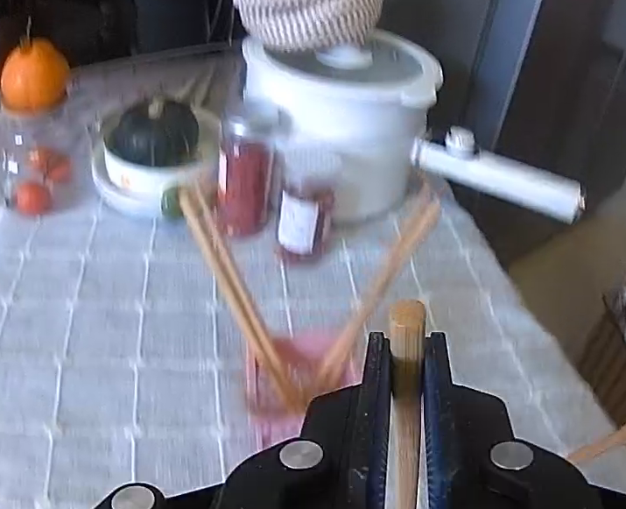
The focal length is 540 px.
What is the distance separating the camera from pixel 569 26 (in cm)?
68.8

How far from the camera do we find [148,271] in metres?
0.561

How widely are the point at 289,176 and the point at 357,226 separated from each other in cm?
15.1

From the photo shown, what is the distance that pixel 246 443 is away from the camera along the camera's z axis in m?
0.424

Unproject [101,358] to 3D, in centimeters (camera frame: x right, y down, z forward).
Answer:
(-19.9, 9.7, 46.8)

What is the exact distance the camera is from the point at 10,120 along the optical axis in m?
0.538

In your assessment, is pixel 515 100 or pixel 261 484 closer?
pixel 261 484

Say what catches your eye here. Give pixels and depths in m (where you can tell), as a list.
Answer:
- chopstick [409, 434]
- desk [79, 312]: 0.505 m

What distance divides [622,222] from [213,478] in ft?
4.523

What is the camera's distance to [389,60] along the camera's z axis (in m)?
0.621

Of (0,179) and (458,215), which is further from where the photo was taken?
(458,215)

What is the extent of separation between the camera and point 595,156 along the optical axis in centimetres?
108.1

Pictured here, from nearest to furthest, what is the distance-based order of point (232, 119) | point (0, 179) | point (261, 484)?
1. point (261, 484)
2. point (232, 119)
3. point (0, 179)

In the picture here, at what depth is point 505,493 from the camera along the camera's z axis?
0.243 feet

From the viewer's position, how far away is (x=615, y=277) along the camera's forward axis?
1154 millimetres

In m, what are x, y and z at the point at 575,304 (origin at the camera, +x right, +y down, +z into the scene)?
(0.560, 0.115, 1.062)

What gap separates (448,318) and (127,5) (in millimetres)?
556

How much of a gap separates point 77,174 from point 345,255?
368 millimetres
